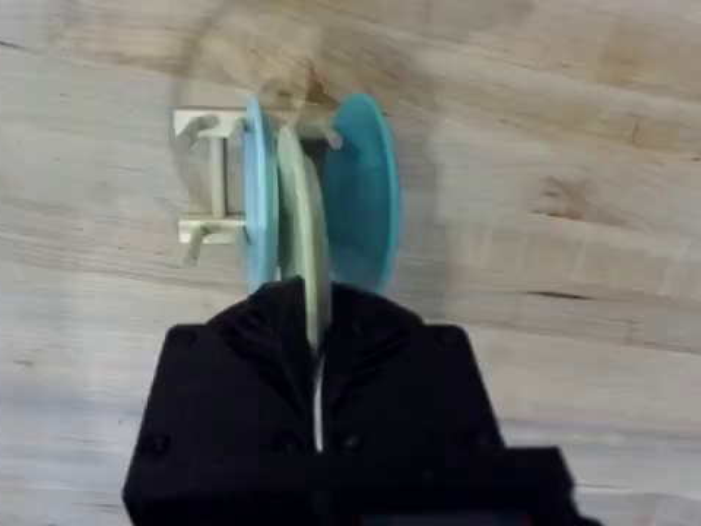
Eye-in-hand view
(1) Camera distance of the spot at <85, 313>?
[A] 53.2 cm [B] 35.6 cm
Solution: B
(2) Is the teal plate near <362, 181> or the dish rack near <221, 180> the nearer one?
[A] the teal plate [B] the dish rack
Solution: A
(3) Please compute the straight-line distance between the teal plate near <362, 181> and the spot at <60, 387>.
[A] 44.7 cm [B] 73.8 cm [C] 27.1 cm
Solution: C
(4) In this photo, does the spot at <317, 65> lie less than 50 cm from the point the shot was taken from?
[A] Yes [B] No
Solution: A
